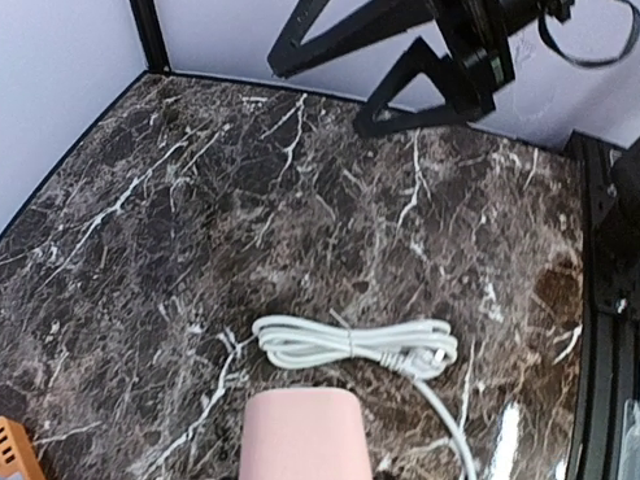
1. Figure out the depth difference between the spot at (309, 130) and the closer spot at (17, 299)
15.2 centimeters.
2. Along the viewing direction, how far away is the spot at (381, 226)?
49.0 centimeters.
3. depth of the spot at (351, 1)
57.0 centimeters.
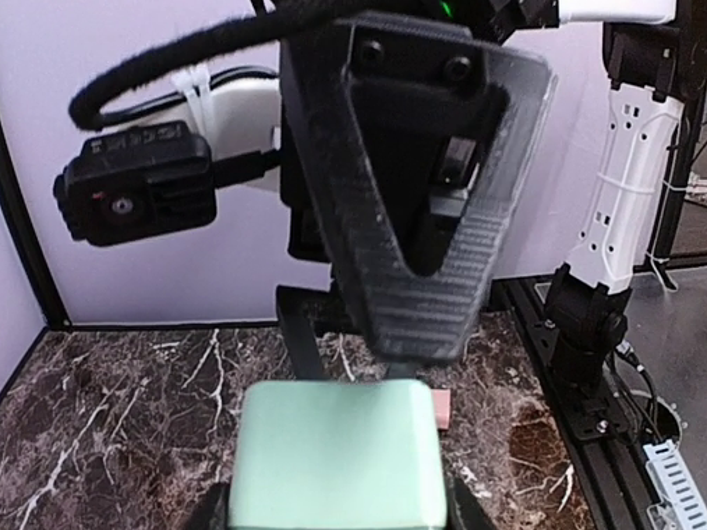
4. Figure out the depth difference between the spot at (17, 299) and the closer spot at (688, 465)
22.9 centimeters.
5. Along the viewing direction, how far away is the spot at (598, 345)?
44.1 centimeters.
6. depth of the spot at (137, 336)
64.1 centimeters.
